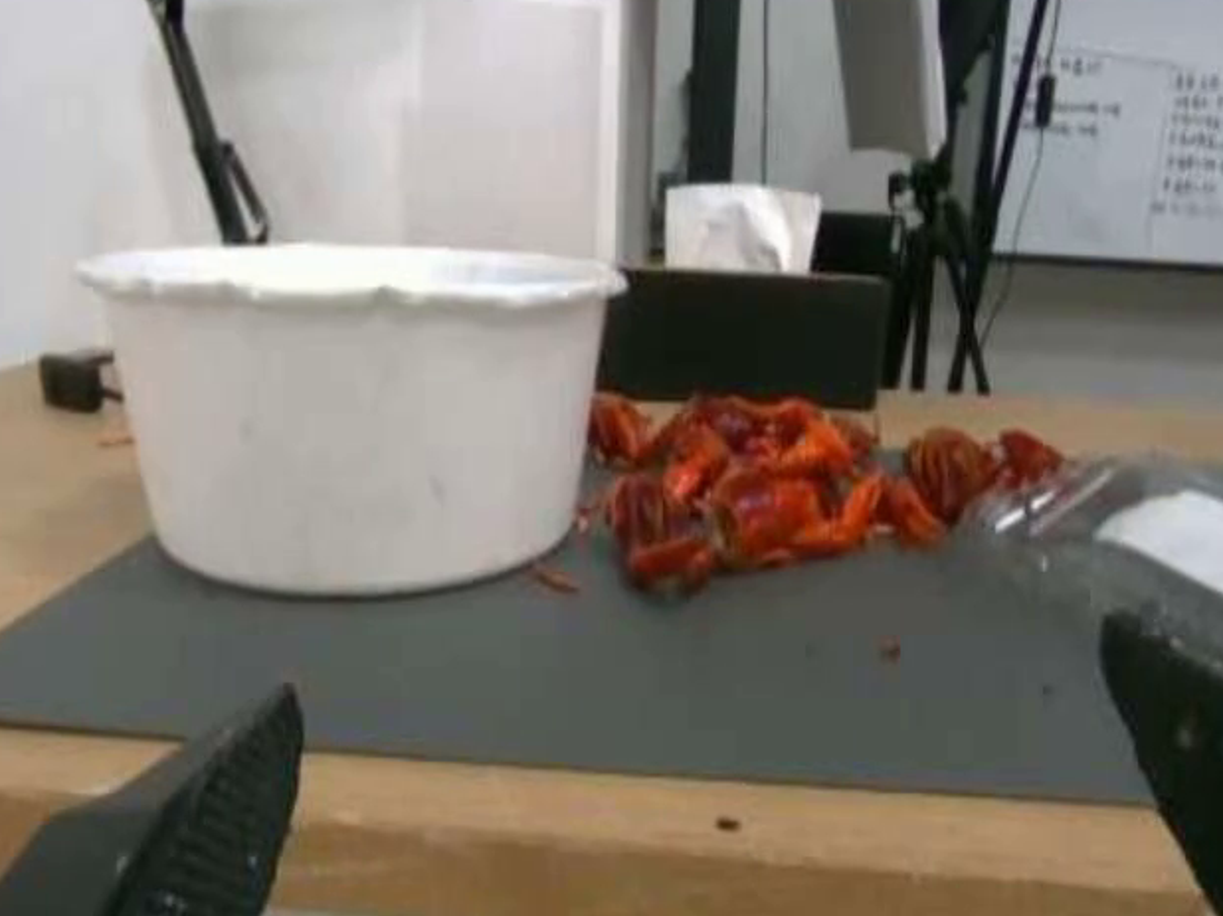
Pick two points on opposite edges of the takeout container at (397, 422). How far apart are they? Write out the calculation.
True span ≈ 17.9 cm
Edge pixels: (127, 412), (582, 430)
Span in the image = √((582 − 127)² + (430 − 412)²) = 455 px
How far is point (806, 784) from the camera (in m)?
0.268
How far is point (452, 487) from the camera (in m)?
0.367
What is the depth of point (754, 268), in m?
0.785
